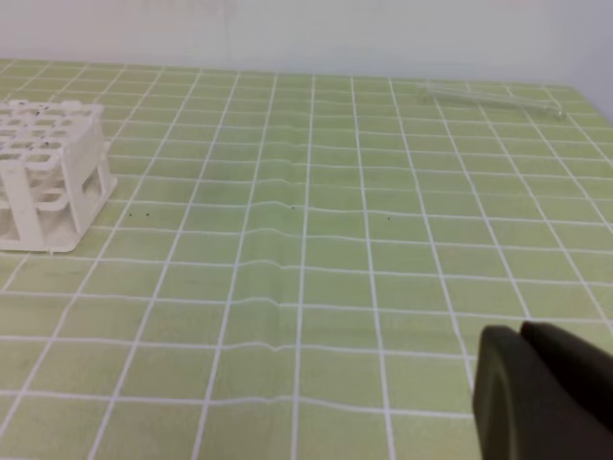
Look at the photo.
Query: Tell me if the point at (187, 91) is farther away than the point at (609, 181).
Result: yes
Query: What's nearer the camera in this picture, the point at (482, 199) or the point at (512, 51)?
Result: the point at (482, 199)
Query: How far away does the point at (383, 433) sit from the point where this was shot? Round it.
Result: approx. 0.29 m
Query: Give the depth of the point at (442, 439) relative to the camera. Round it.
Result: approx. 0.29 m
